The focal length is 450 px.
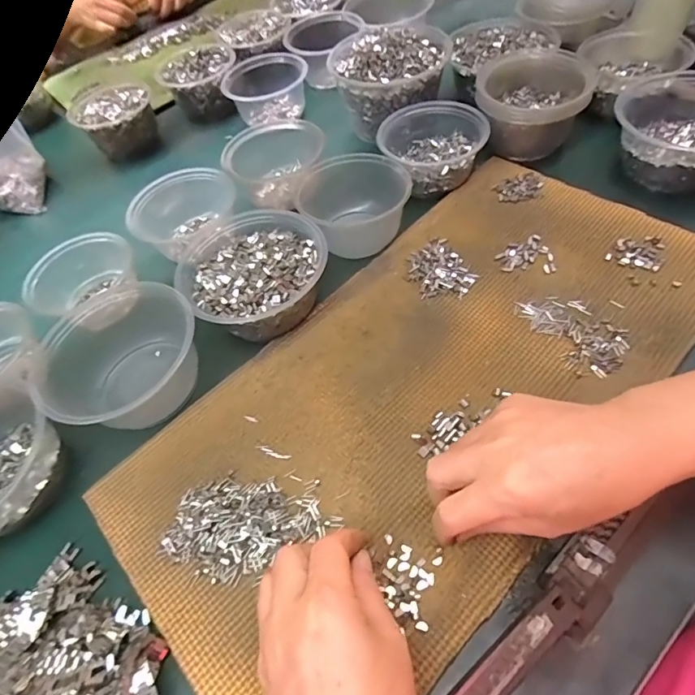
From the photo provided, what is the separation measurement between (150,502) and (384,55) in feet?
1.694

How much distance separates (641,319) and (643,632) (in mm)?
226

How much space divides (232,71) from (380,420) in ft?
1.709

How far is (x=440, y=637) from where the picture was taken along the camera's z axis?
0.271 metres

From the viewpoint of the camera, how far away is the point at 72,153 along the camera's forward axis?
645mm

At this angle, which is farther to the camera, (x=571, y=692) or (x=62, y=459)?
(x=62, y=459)

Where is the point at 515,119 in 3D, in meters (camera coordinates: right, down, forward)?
(0.168, -0.227, 0.452)

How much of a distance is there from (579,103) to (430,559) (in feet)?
1.406

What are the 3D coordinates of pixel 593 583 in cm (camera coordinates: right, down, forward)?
(14.5, 13.9, 26.8)

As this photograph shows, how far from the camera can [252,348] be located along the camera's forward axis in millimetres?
437

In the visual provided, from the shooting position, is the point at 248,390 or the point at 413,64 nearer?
the point at 248,390

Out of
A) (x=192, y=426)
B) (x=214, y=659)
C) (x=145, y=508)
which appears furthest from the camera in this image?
(x=192, y=426)

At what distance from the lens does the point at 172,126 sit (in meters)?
0.652

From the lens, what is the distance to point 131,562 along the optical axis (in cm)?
32.2

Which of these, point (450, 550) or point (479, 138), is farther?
point (479, 138)

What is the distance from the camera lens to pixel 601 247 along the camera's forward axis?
42.0 cm

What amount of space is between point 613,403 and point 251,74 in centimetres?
60.0

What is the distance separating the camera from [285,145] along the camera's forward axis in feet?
2.082

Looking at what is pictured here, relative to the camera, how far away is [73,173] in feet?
2.057

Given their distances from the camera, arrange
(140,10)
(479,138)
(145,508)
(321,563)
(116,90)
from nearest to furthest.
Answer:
(321,563)
(145,508)
(479,138)
(116,90)
(140,10)

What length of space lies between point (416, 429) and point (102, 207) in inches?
20.11

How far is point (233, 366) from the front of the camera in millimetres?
431

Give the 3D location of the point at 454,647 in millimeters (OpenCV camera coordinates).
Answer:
(63, 177, 269)
